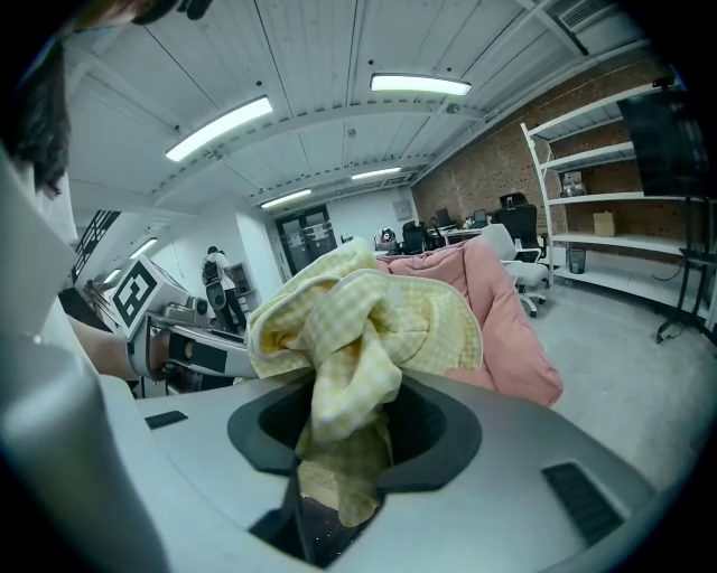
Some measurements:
[request] Tell me which of the surface at (454, 147) and the surface at (287, 263) is more distant from the lens. Use a full sentence.
[reply] Of the surface at (454, 147) and the surface at (287, 263), the one farther from the camera is the surface at (287, 263).
[request] depth of the surface at (251, 260)
Round it. Use a full sentence.
[reply] The distance from the camera to the surface at (251, 260) is 11 ft.
[request] Camera-to-surface at (267, 163) range? Round it. Use a full sentence.
[reply] Seen from the camera, the surface at (267, 163) lies at a depth of 8 ft.
[request] So is the surface at (364, 391) further from the camera than 0.4 ft, would you say? Return a boolean.
[reply] False
[request] how far between the surface at (282, 356) and the surface at (287, 263)
Round it. Use a full sentence.
[reply] distance from the surface at (282, 356) to the surface at (287, 263) is roughly 18 ft
